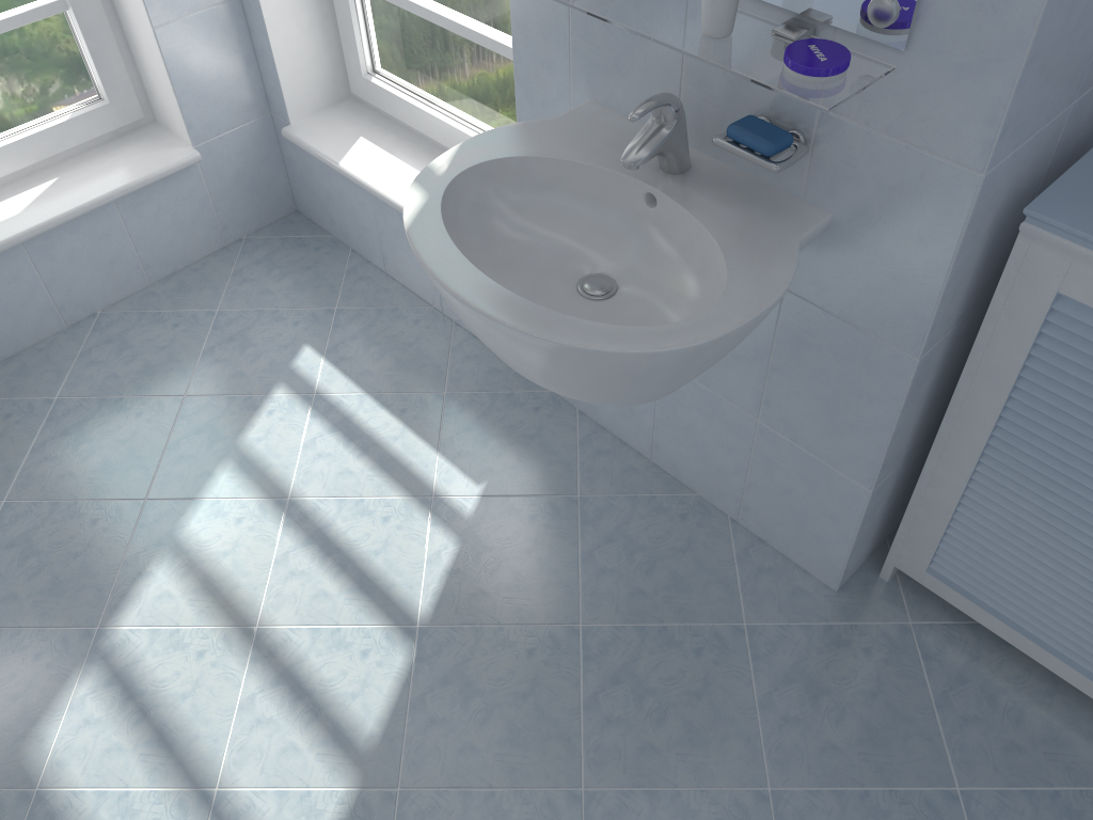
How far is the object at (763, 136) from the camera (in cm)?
139.7
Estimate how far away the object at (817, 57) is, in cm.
121.5
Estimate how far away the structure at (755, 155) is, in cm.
141.4
